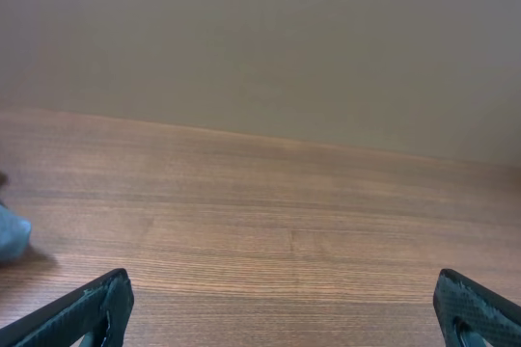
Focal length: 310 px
In which direction and by how much should the end effector translate sideways to align with the grey cloth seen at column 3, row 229?
The left-right offset of the grey cloth with respect to the end effector is 228mm to the left.
The grey cloth — depth?
Measured from the camera, the grey cloth is 251mm away.
